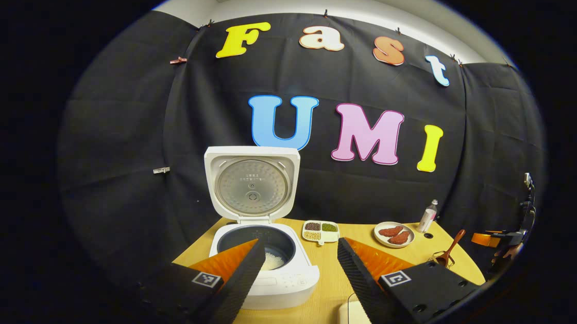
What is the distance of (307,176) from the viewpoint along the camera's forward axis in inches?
29.88

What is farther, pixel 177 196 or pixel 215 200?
pixel 177 196

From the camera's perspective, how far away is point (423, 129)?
586mm

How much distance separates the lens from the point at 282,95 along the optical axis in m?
0.71

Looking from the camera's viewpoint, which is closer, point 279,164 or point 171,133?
point 279,164

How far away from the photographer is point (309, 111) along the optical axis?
2.322 feet

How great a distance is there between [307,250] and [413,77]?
3.361 feet

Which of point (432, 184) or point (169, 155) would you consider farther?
point (169, 155)

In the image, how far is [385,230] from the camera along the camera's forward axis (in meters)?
0.57

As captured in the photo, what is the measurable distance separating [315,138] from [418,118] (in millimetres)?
531

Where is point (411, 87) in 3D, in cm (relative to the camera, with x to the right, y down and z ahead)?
(60.0, -43.2, 56.2)

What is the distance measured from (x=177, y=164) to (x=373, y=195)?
105.9cm

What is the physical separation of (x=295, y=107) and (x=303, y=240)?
2.119ft

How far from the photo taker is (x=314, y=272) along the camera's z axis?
23.6 centimetres

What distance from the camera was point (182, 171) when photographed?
79.1cm

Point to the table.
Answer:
[323, 307]

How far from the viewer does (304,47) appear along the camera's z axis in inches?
25.22

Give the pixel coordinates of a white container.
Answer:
[353,317]

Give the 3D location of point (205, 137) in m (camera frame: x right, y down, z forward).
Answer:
(-0.430, -0.146, 0.773)
